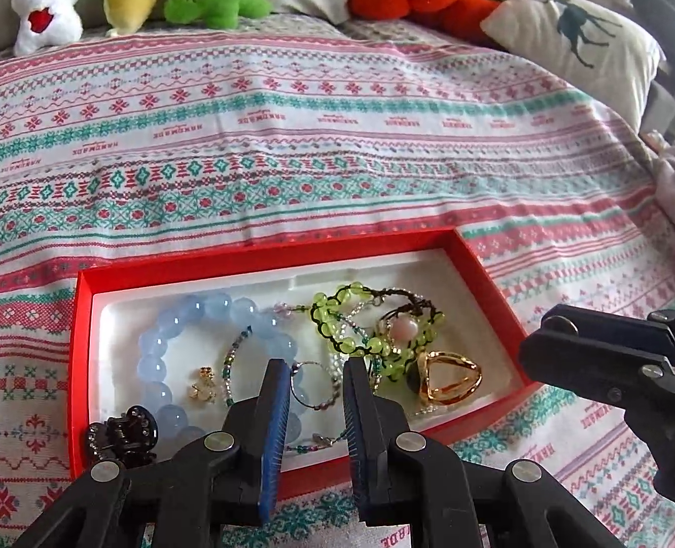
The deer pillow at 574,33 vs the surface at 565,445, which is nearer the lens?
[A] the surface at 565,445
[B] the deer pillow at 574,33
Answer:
A
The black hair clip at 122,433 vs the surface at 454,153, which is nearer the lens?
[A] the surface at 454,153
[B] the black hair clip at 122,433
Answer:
B
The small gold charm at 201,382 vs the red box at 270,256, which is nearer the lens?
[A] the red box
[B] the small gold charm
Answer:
B
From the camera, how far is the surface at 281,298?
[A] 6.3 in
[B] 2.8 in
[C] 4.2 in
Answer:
A
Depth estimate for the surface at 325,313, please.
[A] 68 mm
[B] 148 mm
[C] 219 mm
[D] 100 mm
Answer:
B
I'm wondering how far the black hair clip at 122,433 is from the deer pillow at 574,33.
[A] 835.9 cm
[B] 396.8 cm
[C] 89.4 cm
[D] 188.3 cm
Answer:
C
